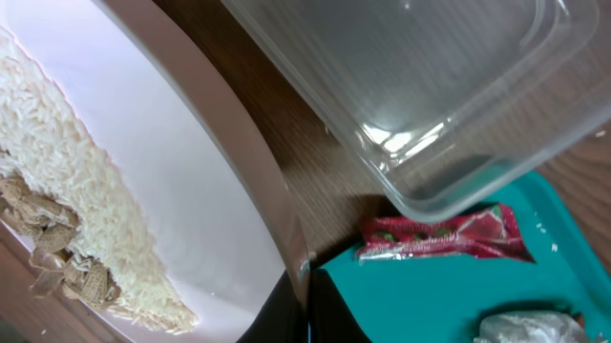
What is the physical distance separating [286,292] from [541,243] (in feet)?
0.912

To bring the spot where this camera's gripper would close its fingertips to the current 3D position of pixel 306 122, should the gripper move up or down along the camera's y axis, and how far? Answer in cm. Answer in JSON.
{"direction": "up", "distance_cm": 7.4}

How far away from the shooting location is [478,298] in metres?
0.277

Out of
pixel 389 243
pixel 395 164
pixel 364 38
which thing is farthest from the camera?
pixel 395 164

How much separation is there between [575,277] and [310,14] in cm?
31.3

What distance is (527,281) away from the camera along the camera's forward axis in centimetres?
27.0

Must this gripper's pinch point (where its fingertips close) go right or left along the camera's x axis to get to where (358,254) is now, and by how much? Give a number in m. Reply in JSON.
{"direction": "right", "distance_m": 0.043}

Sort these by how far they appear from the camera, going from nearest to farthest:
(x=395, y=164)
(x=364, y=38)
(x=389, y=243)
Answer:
(x=389, y=243) < (x=364, y=38) < (x=395, y=164)

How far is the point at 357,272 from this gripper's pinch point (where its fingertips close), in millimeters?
197

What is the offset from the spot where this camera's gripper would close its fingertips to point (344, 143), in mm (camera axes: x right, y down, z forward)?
(31, -57, 156)

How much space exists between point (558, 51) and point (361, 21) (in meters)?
0.146

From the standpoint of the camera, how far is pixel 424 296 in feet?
0.918

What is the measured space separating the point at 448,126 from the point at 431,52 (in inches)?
2.27

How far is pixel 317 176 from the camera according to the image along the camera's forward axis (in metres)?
0.260

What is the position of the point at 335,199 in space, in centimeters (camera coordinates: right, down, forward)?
(2.5, 2.3, 26.4)

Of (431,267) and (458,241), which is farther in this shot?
(431,267)

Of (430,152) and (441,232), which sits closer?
(441,232)

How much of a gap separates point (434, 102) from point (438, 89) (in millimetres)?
10

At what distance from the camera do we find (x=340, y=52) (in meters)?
0.235

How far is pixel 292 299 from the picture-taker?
7.2 cm

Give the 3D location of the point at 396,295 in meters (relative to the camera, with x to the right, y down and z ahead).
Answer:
(0.082, 0.113, 0.281)

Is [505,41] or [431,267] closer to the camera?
[505,41]

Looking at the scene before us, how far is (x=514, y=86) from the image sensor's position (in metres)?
0.233

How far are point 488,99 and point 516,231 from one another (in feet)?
0.355

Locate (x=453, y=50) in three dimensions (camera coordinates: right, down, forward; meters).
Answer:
(0.110, -0.091, 0.230)

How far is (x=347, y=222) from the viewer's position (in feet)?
0.882

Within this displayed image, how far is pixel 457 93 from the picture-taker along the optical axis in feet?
0.776
